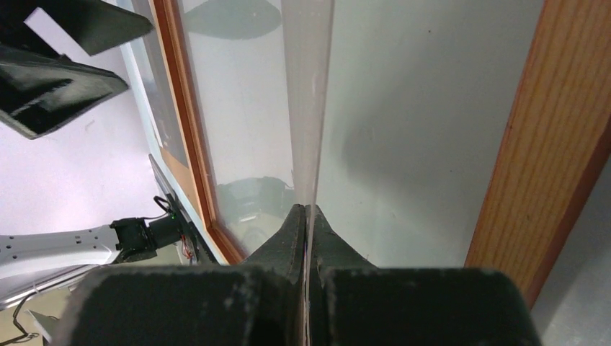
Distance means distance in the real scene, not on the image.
How far apart, point to point, are pixel (230, 220) and pixel (276, 82)?
Answer: 208 mm
Which sits in front relative to the camera, pixel (570, 207) or pixel (386, 52)?
Answer: pixel (570, 207)
I'd like to know which is nearer the camera: pixel (549, 251) or pixel (75, 89).
Answer: pixel (549, 251)
is the camera less than 300 mm away from pixel (328, 218)
Reply YES or NO.
Answer: YES
How far does the camera sit from pixel (230, 220)?
Answer: 342 mm
What's the length of the vector from pixel (386, 52) to pixel (75, 89)?
Answer: 233 mm
